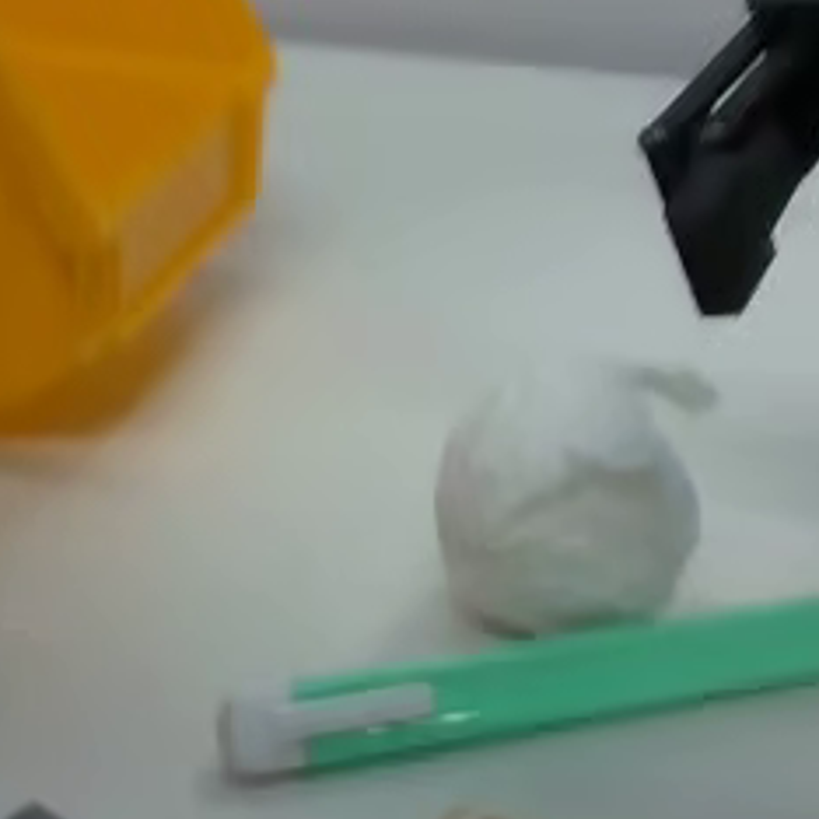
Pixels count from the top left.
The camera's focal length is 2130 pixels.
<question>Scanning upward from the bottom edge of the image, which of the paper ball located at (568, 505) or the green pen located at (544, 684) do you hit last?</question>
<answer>the paper ball</answer>
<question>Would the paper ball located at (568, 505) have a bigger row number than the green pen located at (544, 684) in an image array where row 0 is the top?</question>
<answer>no</answer>
